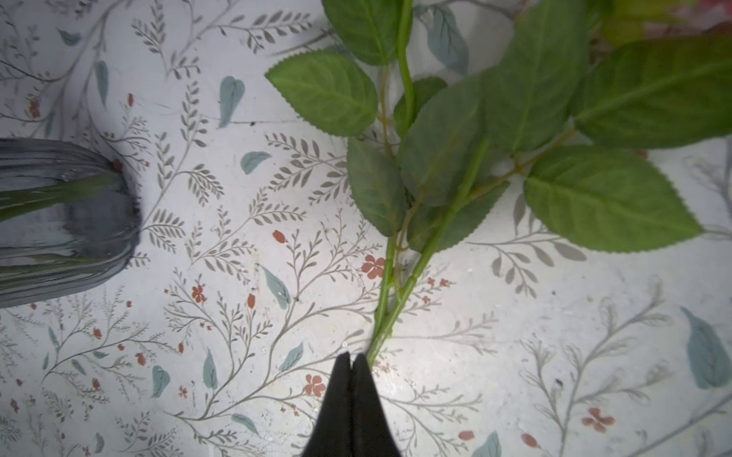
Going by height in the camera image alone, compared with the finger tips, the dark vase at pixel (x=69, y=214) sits higher.
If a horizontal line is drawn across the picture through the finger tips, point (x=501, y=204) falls above it.
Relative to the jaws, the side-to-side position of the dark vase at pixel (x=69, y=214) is 17.7 centimetres left.
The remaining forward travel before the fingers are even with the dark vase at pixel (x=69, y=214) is 8.7 centimetres.
